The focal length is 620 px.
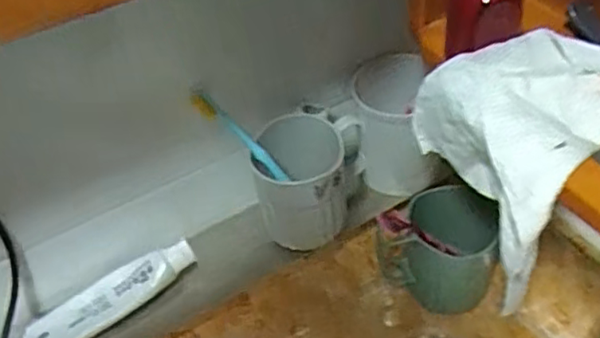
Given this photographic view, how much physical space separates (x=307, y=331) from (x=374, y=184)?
166mm

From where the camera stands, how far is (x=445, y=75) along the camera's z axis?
42.2 centimetres

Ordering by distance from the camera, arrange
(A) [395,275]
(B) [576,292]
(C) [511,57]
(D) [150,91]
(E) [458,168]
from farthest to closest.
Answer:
(D) [150,91] > (A) [395,275] > (B) [576,292] > (E) [458,168] > (C) [511,57]

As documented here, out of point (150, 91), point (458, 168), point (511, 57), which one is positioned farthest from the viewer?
point (150, 91)

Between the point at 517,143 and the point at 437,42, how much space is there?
131 millimetres

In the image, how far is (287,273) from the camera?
2.116 feet

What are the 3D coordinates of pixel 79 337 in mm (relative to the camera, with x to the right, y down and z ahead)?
(-204, 156, 574)

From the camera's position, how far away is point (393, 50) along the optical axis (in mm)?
616

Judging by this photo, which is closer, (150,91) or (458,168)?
(458,168)

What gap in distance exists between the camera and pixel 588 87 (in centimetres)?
39.8

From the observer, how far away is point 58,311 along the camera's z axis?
58.3cm

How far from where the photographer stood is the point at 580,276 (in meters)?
0.572

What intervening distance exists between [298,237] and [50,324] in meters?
0.244

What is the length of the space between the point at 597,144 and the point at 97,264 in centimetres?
44.9

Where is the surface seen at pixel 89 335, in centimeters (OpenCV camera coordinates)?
(-19.6, 15.5, 57.8)

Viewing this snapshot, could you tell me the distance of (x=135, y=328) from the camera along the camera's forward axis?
600 mm

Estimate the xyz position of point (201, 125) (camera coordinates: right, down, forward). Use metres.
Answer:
(-0.093, -0.041, 0.591)

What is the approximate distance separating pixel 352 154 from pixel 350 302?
15.4 cm

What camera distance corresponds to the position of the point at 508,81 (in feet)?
1.335

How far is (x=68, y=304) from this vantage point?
0.587 metres

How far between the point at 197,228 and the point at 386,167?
0.670ft

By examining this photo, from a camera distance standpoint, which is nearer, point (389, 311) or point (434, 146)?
point (434, 146)

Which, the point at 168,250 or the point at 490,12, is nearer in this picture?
the point at 490,12
